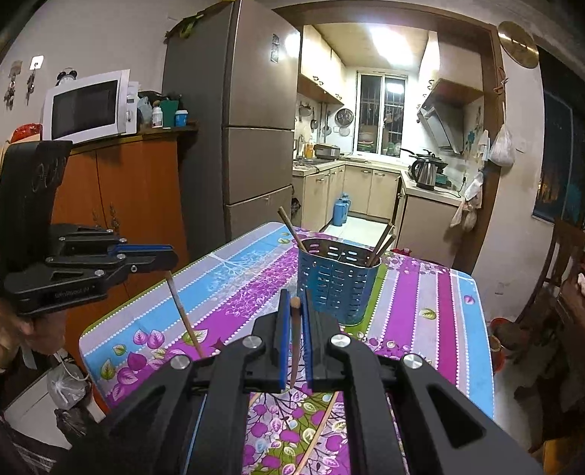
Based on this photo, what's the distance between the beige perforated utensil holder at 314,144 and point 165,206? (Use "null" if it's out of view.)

null

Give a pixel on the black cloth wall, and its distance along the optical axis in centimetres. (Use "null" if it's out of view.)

null

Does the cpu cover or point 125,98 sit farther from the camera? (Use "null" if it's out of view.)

null

Where in the image do you see the fridge, and how far from the camera (in centimetres)? (Use "null" if it's out of view.)

254,135, 101.7 centimetres

